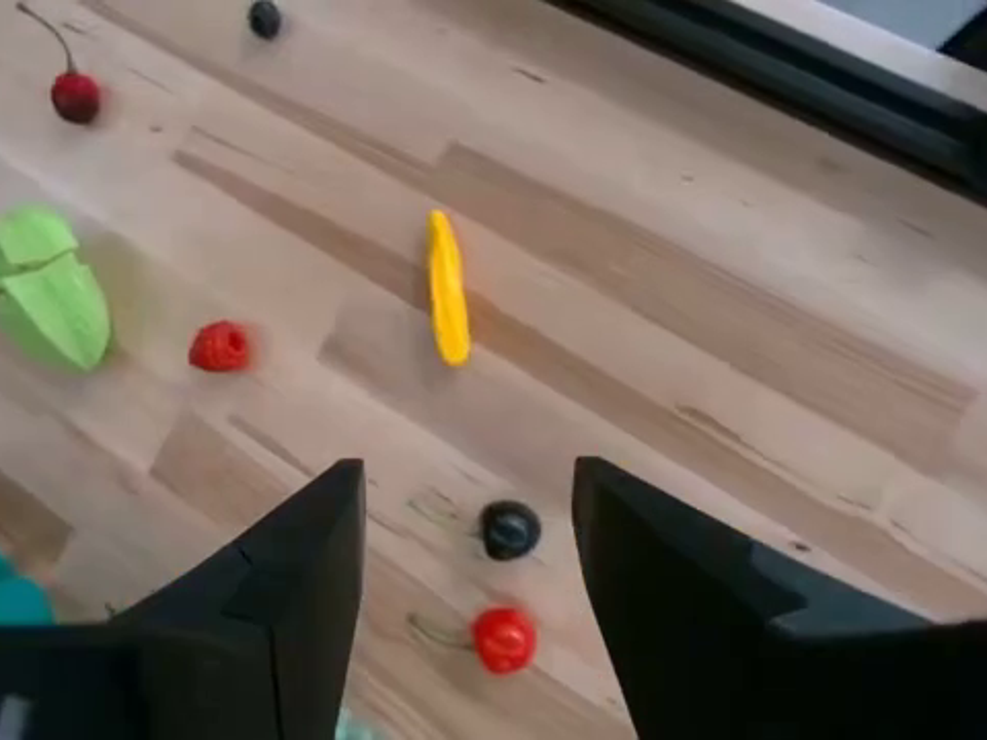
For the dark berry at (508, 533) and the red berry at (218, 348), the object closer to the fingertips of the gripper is the dark berry.
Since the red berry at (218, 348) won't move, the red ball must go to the left in the image to meet it.
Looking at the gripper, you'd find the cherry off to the left in this shot.
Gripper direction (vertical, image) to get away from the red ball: up.
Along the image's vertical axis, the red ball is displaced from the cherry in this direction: down.
